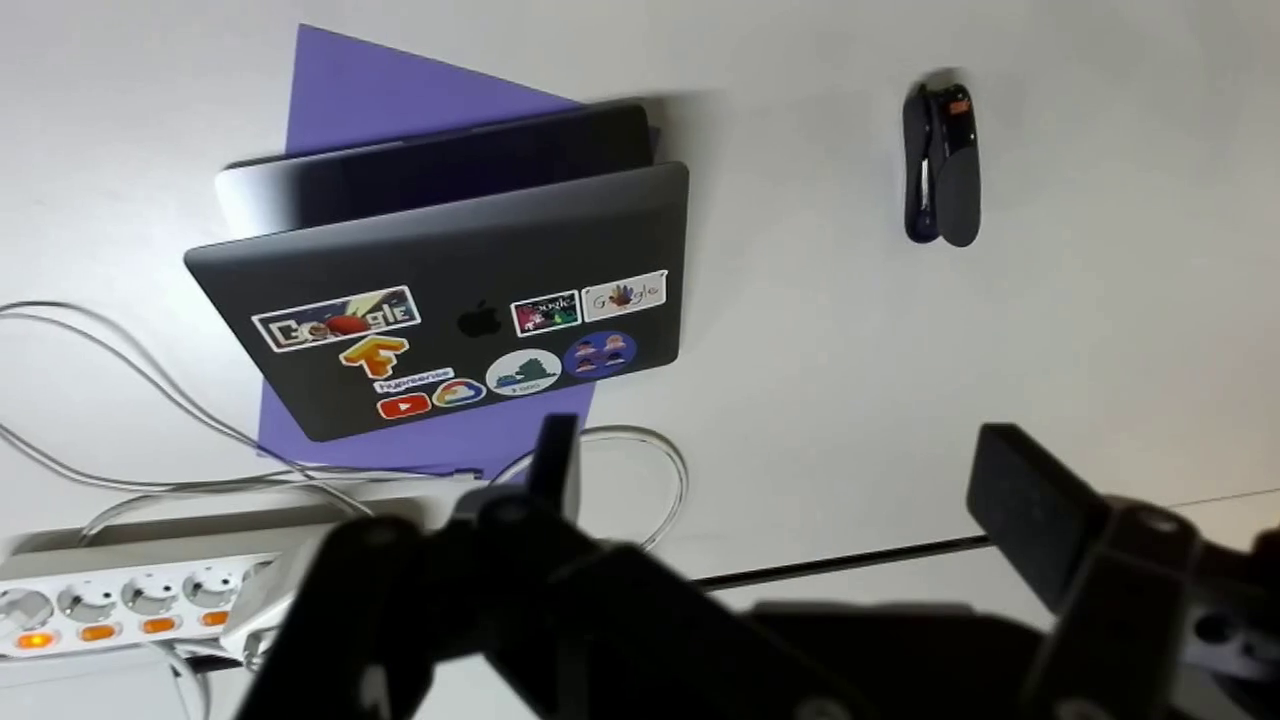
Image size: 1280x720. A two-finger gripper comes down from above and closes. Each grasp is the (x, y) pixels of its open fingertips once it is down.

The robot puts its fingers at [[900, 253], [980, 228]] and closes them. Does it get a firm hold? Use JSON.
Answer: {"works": false, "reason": "off_balance"}

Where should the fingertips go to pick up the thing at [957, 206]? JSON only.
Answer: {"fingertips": [[893, 179], [983, 160]]}

